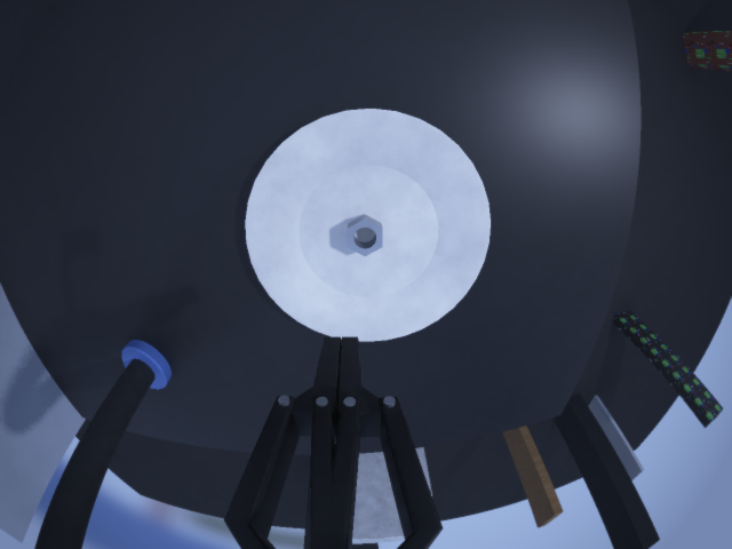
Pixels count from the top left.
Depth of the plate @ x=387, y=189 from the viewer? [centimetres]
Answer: 26.6 cm
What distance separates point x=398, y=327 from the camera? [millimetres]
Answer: 324 mm
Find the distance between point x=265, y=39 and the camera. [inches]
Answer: 7.8 in
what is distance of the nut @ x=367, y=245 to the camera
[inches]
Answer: 11.0 in
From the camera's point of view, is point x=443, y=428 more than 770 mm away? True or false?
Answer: false
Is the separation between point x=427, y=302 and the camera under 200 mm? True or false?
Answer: false
